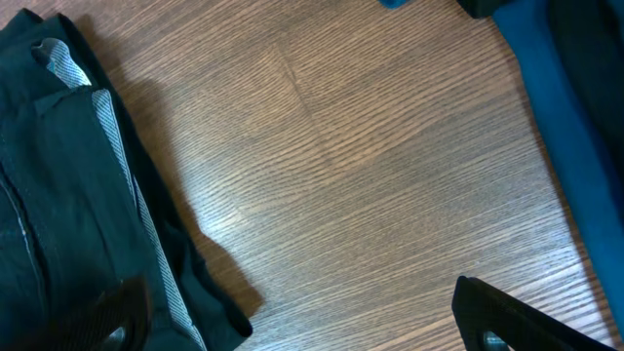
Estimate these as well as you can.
The spot at pixel column 276, row 336 lies at roughly 23.2 cm from the camera.
The depth of the spot at pixel column 541, row 308 is 20.5 cm.
The photo places the spot at pixel column 522, row 130 at a depth of 20.0 cm.
Taking depth into account, the spot at pixel column 299, row 158 and the spot at pixel column 559, row 150 are 16.4 cm apart.
Straight-line distance, the spot at pixel column 541, row 308 to the spot at pixel column 522, row 130: 11.7 cm.
The spot at pixel column 347, row 48 and the spot at pixel column 587, row 227 are 18.9 cm apart.
From the viewpoint of this photo, the spot at pixel column 559, row 150 is 19.5 cm away.
